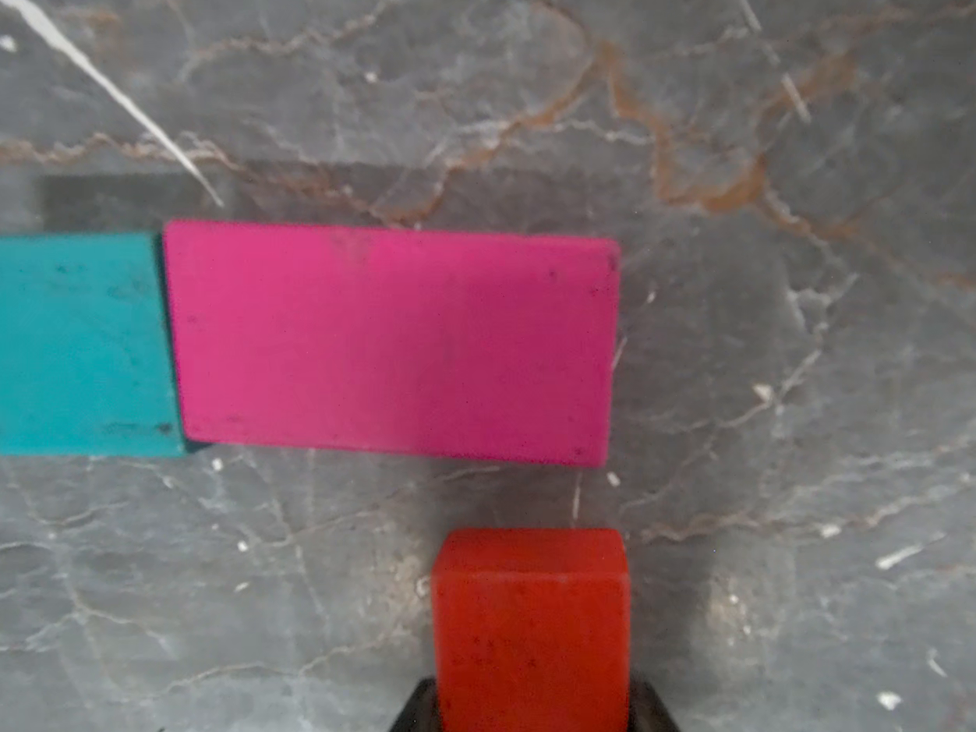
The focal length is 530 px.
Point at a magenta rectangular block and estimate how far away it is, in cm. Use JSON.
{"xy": [408, 342], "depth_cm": 7.0}
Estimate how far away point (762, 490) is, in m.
0.09
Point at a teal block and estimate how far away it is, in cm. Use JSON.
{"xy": [61, 300], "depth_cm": 7.2}
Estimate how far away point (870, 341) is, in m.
0.08
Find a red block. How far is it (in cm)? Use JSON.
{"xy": [528, 589], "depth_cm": 7.5}
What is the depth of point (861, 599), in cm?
9.0
